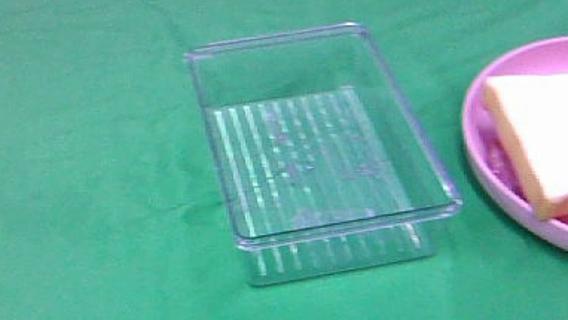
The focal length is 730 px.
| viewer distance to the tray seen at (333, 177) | 50.1cm. |
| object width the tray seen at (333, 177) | 13.8cm. |
